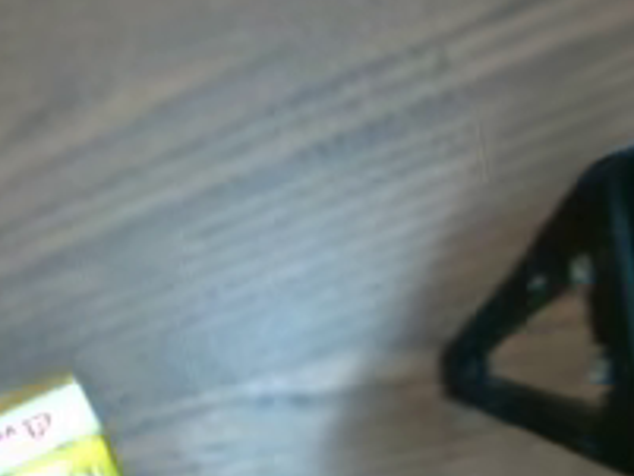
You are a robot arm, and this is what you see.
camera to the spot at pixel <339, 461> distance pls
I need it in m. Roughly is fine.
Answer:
~0.36 m.
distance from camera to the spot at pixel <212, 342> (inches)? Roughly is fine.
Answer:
~14 in.
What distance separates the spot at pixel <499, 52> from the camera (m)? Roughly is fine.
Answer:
~0.41 m.
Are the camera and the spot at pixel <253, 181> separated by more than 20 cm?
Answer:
Yes.
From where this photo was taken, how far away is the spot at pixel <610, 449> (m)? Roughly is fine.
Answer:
~0.22 m.
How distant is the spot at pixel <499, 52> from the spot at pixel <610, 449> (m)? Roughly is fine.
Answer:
~0.23 m.
